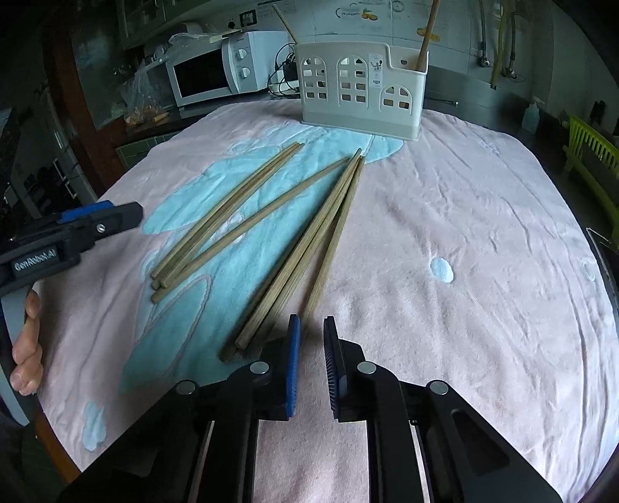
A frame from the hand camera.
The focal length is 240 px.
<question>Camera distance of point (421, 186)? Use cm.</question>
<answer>~21.3 centimetres</answer>
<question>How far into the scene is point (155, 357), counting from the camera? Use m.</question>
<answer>~0.128 metres</answer>
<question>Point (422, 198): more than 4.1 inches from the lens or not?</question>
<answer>yes</answer>
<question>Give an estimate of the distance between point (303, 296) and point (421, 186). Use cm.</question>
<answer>~16.5 centimetres</answer>
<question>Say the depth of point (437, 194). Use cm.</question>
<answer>~20.3 centimetres</answer>
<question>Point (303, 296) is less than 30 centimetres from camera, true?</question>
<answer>yes</answer>
